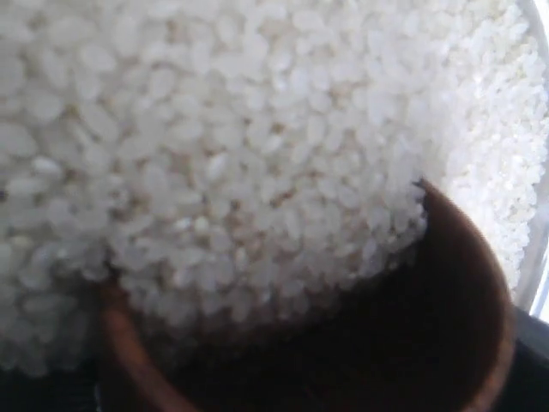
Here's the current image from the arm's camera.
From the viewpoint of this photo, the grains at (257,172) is 8 cm away.
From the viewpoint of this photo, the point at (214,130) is 7 cm away.
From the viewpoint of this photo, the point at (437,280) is 9 cm away.
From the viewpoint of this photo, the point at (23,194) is 6 cm away.
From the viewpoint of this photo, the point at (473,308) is 8 cm away.
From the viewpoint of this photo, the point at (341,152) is 8 cm away.
